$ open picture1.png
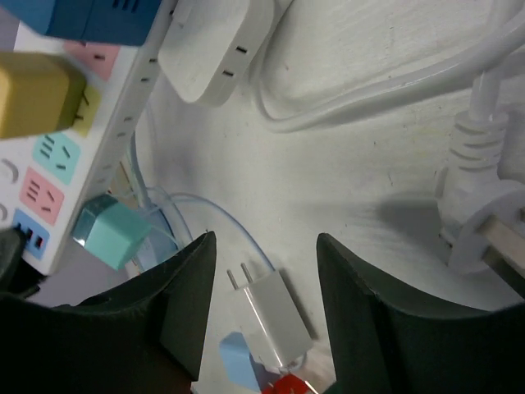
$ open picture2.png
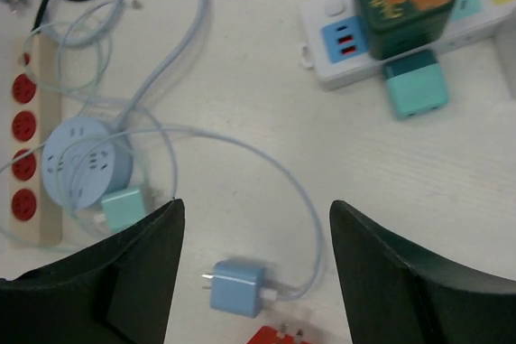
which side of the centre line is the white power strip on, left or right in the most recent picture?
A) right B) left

A

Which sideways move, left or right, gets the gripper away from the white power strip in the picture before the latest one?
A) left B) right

B

